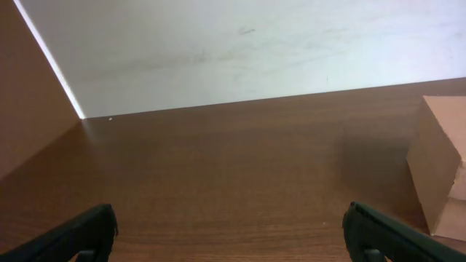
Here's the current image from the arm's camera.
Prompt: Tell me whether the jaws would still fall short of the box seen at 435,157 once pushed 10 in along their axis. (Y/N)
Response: N.

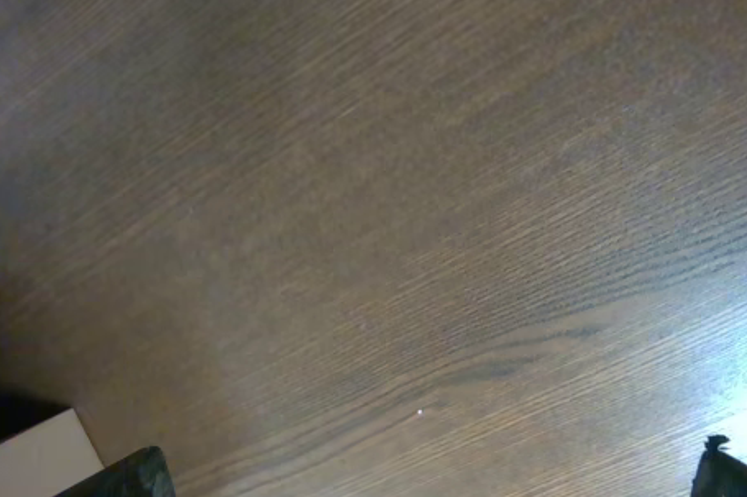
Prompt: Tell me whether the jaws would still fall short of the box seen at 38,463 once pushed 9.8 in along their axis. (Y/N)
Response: N.

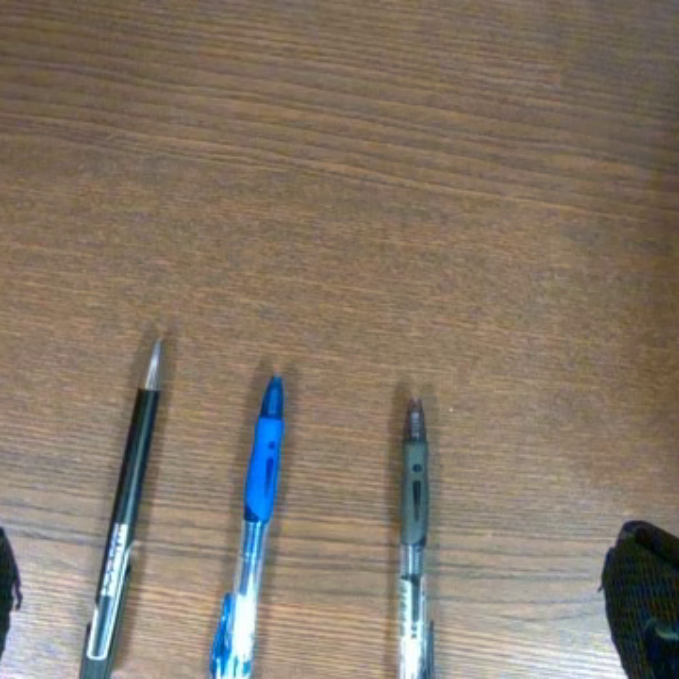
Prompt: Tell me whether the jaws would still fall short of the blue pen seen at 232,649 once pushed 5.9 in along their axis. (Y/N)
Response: N.

